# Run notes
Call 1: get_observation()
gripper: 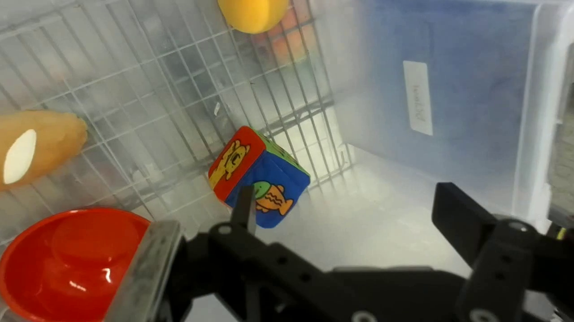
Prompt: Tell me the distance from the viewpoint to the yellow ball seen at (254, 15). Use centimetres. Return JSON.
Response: {"estimate_cm": 29.3}

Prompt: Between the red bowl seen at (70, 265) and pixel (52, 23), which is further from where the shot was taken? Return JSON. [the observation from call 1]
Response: {"estimate": "red bowl seen at (70, 265)"}

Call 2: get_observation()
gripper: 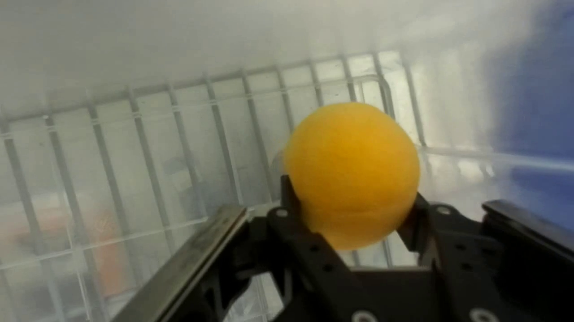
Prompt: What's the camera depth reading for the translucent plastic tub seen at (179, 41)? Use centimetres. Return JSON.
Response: {"estimate_cm": 14.5}

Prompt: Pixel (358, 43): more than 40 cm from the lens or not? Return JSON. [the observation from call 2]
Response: {"estimate": false}

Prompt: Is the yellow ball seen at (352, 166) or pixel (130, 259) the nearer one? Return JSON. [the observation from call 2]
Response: {"estimate": "yellow ball seen at (352, 166)"}

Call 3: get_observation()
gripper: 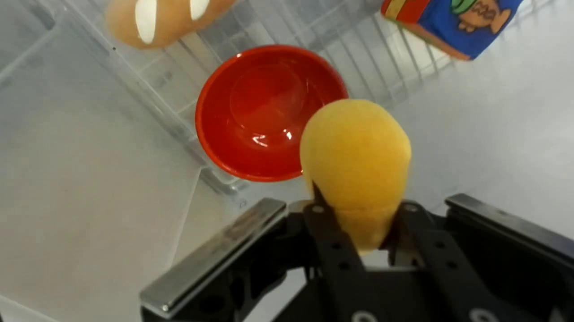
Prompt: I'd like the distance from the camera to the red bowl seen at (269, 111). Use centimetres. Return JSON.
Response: {"estimate_cm": 37.9}

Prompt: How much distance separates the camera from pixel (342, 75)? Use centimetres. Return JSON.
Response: {"estimate_cm": 38.2}

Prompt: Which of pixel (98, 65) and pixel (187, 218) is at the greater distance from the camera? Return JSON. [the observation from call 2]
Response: {"estimate": "pixel (187, 218)"}

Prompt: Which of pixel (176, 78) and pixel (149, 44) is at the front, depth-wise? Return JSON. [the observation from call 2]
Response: {"estimate": "pixel (149, 44)"}

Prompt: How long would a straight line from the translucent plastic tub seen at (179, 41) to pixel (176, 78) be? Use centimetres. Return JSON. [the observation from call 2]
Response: {"estimate_cm": 3.3}

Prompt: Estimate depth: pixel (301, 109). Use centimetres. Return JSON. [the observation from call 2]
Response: {"estimate_cm": 19.0}

